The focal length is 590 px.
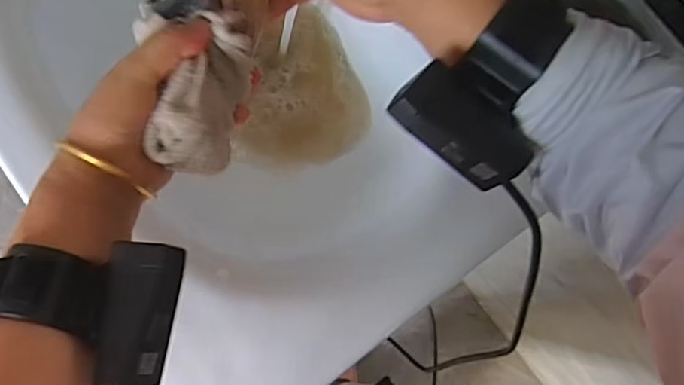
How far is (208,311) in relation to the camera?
0.466 metres

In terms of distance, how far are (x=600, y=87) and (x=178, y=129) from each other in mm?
212

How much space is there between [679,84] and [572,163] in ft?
0.183

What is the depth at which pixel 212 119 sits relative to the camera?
13.02 inches

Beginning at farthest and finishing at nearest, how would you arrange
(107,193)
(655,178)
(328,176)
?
(328,176) > (107,193) > (655,178)

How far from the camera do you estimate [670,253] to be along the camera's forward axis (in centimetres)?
28.2

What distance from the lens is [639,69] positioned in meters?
0.283

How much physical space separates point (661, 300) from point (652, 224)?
0.114ft

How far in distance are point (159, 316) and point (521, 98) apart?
0.681 feet

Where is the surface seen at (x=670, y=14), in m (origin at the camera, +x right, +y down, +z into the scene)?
(0.258, -0.142, 0.490)

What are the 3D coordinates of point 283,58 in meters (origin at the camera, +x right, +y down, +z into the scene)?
(-0.067, -0.148, 0.643)

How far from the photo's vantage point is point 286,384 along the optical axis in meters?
0.464

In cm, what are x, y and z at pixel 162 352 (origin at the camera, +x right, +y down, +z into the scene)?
(-9.0, 7.9, 28.7)

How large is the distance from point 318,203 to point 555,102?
0.311 meters

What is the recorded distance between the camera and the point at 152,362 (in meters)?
0.281

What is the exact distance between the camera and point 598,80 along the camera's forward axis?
283 millimetres

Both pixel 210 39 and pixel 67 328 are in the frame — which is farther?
pixel 210 39

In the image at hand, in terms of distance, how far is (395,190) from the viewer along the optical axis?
536 millimetres

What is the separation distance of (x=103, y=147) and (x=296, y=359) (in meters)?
0.241

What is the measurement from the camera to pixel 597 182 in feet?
0.969

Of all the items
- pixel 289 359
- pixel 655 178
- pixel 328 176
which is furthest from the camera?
pixel 328 176

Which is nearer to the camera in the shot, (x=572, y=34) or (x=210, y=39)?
(x=572, y=34)

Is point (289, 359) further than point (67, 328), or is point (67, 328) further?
point (289, 359)
